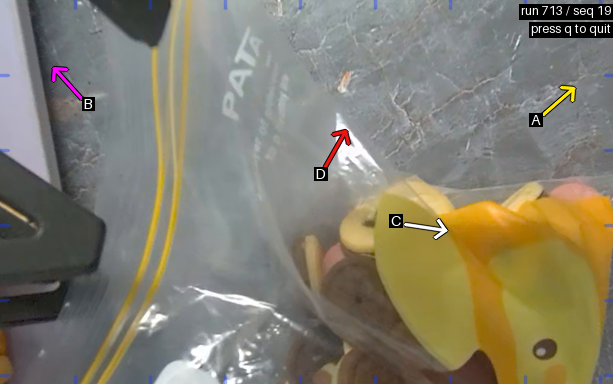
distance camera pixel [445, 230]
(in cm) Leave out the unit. 14.2
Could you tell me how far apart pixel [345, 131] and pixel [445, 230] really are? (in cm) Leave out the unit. 8.3
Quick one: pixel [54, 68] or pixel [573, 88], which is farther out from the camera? pixel [54, 68]
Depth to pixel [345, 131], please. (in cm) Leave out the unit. 21.5
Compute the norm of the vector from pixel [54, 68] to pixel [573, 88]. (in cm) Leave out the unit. 22.0
